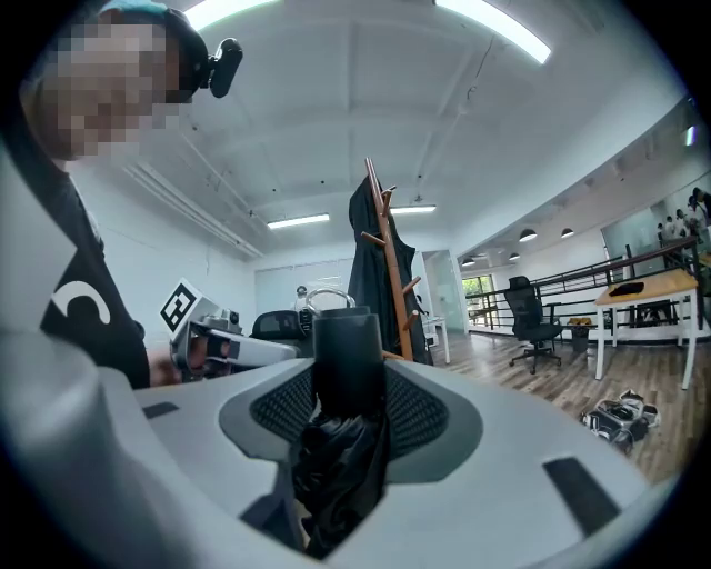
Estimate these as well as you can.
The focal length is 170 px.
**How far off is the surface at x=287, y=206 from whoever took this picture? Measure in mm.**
3576mm.

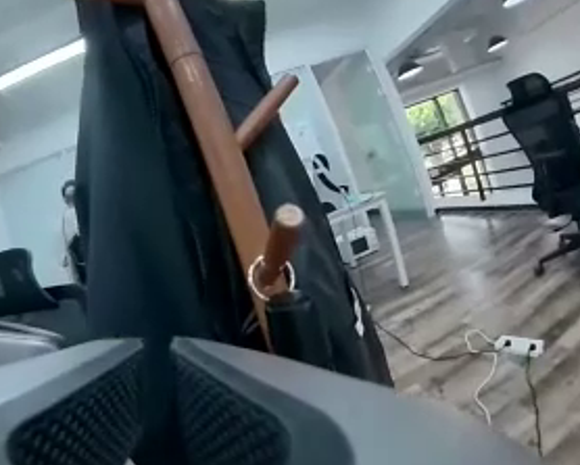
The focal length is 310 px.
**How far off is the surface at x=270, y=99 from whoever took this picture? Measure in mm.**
275mm.

